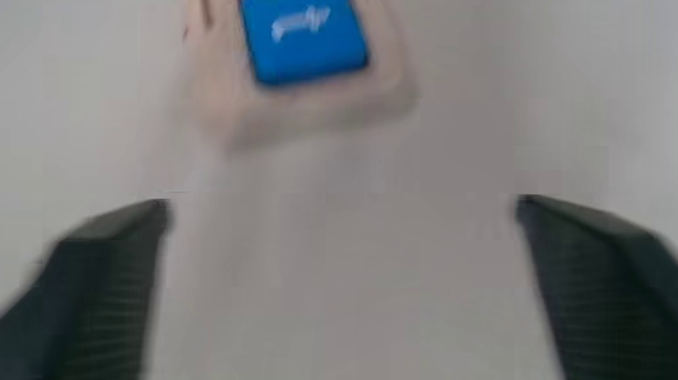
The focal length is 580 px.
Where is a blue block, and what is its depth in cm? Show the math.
Pixel: (304, 33)
Edge pixels: (248, 43), (356, 21)
Size in pixels = √((356 - 248)² + (43 - 21)²) = 110 px
Real size ≈ 3.3 cm
Distance = focal length × real size / size in pixels = 580 × 3.3 / 110 = 17.4 cm
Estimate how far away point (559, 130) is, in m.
0.155
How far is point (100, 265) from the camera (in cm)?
7.0
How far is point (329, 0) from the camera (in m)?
0.176
